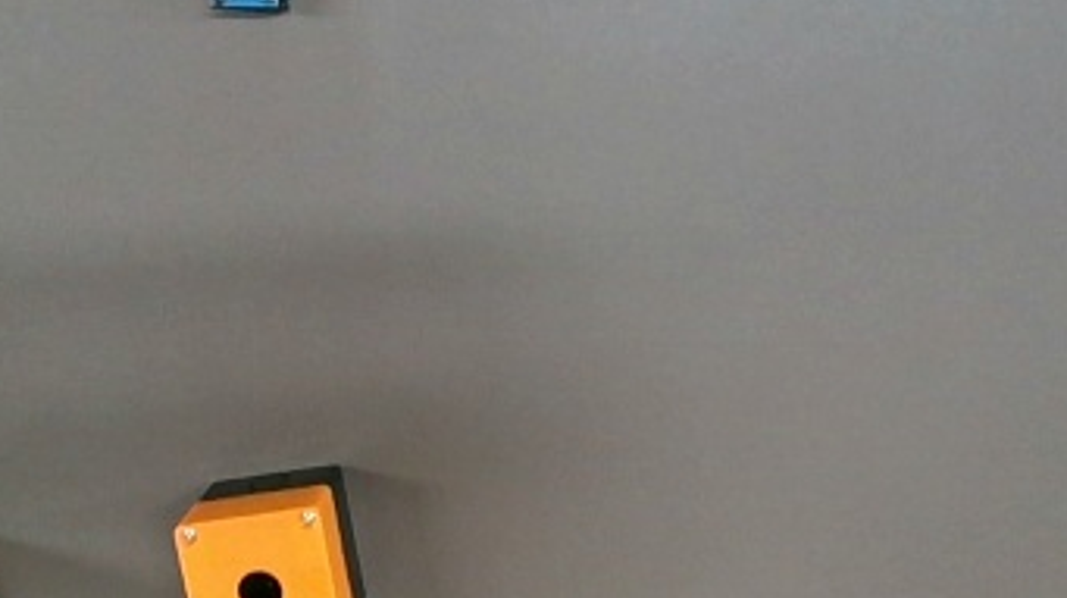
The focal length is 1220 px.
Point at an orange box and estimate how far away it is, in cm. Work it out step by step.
Pixel: (267, 543)
Opposite edges: (185, 584), (355, 559)
Span in pixels = sqrt((355 - 185)**2 + (584 - 559)**2) = 172 px
True span ~ 8.2 cm
Depth = focal length * true span / span in pixels = 1220 * 8.2 / 172 = 58.2 cm
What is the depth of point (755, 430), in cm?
63.0
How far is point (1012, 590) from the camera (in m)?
0.64
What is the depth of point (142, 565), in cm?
64.7
